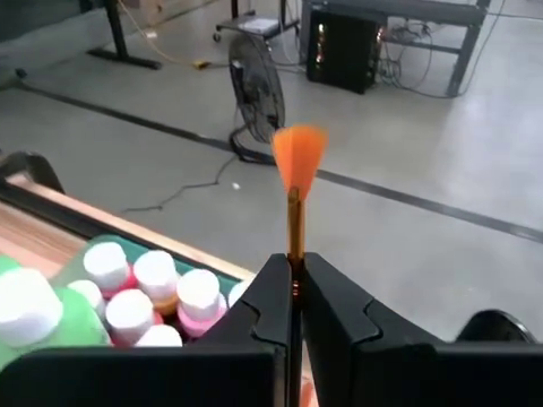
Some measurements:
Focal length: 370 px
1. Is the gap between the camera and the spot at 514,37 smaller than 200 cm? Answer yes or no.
No
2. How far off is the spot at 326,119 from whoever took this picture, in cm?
227.2 cm
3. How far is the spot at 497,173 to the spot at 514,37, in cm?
225.3 cm
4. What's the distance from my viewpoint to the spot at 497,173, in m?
1.903 m
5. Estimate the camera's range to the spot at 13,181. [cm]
44.9 cm
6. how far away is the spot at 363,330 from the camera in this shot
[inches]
2.4 in
